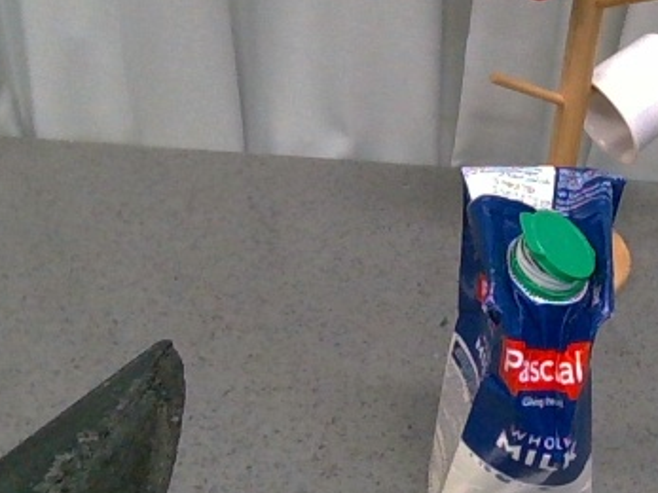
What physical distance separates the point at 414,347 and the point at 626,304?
167 millimetres

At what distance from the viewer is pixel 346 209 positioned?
64.9cm

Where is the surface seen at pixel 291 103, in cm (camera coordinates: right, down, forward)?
(-3.4, -13.3, 70.8)

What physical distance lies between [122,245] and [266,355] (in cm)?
17.5

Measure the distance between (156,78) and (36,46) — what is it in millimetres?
110

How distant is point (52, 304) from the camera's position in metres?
0.554

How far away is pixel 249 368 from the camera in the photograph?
0.495 m

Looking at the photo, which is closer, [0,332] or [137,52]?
[0,332]

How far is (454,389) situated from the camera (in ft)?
1.209

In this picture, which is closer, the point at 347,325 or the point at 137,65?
the point at 347,325

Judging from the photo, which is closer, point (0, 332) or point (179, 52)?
point (0, 332)

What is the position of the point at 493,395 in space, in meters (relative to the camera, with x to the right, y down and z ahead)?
(0.062, 0.056, 0.282)

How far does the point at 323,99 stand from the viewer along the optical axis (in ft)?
2.289

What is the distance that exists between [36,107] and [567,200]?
597 millimetres

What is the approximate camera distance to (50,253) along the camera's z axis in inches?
23.85

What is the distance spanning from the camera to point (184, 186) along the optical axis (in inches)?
26.84

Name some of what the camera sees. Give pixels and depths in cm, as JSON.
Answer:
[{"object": "milk", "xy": [516, 427], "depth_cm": 27.2}]

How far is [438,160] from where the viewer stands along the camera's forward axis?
0.706 metres
